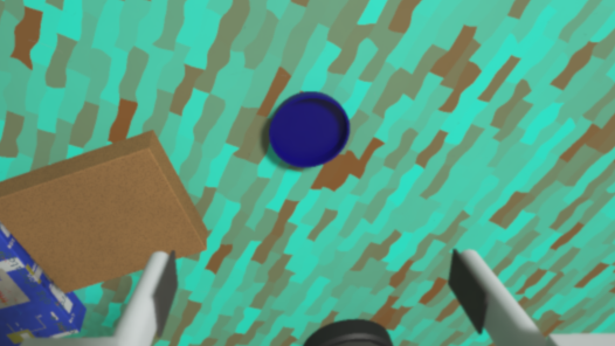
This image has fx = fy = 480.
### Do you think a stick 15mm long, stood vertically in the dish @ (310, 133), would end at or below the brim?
no

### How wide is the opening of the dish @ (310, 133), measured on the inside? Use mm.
50mm

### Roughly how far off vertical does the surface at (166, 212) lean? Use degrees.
90°

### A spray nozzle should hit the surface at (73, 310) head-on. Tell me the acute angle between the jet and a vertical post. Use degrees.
90°

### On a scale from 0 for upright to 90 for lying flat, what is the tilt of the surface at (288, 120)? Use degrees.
90°

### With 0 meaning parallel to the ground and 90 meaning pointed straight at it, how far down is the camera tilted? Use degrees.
55°

